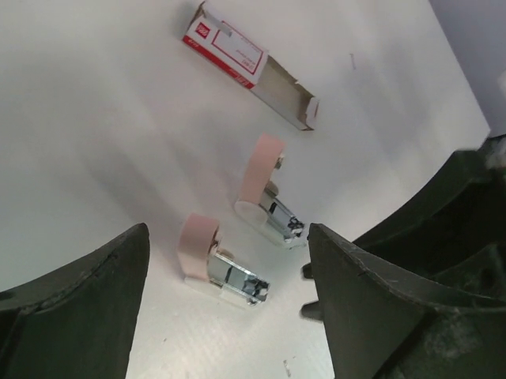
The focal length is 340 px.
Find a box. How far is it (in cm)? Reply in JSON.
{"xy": [215, 39], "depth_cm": 26.2}
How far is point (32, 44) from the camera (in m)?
0.201
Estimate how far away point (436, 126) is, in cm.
47.6
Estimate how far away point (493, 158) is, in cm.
15.8
